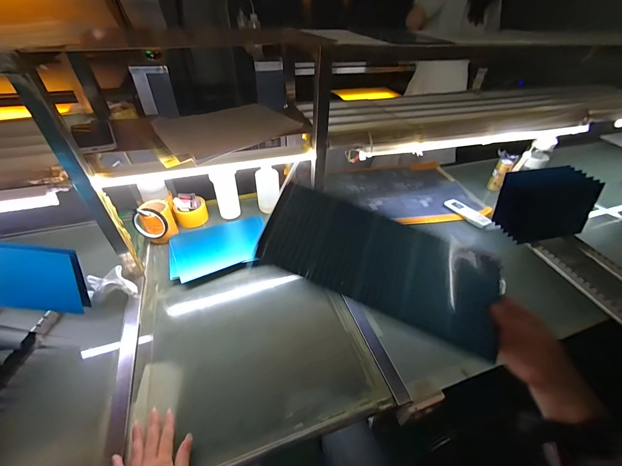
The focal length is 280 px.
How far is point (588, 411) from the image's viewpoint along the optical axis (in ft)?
1.05

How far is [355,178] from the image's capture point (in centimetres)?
116.2

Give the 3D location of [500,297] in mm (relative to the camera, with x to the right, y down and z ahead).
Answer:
(252, 85, 367)

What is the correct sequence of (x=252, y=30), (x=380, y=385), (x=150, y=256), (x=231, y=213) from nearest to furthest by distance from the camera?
(x=380, y=385) → (x=150, y=256) → (x=231, y=213) → (x=252, y=30)

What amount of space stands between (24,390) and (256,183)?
0.69 metres

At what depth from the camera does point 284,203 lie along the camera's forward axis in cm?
37.0

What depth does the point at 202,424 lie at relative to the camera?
481 mm

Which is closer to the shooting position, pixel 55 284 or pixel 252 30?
pixel 55 284

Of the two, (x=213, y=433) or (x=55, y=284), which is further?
(x=55, y=284)

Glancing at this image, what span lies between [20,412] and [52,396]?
44mm

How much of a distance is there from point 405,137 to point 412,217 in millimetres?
342

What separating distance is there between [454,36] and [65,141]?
176.6cm

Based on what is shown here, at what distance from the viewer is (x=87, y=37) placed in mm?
1511

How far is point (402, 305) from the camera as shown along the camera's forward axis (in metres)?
0.34

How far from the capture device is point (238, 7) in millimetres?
1775

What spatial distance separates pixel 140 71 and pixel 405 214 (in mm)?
1354

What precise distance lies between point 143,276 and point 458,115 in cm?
106.2

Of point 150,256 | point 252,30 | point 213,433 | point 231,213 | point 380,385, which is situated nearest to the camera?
point 213,433

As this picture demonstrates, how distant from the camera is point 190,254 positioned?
76.1 cm

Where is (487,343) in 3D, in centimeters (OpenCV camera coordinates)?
(22.3, 14.1, 35.1)

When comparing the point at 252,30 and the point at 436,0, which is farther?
the point at 252,30

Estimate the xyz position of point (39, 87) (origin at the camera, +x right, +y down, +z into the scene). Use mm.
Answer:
(-434, -233, 444)

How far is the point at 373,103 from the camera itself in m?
0.93
